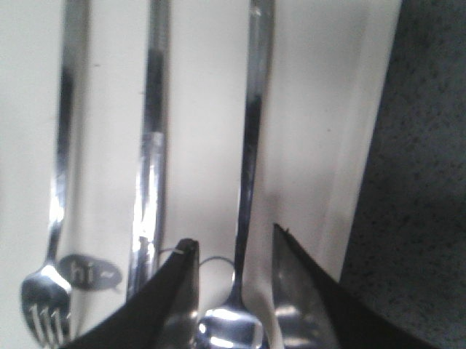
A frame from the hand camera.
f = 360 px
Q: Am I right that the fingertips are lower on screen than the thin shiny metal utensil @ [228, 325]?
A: nope
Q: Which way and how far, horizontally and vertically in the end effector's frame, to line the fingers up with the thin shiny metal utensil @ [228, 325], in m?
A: left by 0.004 metres, then down by 0.058 metres
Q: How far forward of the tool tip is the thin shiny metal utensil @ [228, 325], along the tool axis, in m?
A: approx. 0.034 metres
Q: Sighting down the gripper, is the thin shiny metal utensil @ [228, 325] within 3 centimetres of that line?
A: nope
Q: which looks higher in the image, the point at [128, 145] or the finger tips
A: the point at [128, 145]
